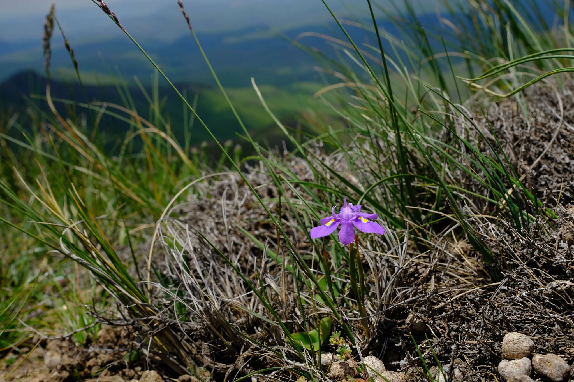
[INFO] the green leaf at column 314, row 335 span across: 0.4 inches
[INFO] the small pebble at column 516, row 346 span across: 0.6 inches
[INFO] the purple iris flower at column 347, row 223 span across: 1.3 inches
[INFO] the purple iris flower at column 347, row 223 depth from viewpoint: 9.7 inches
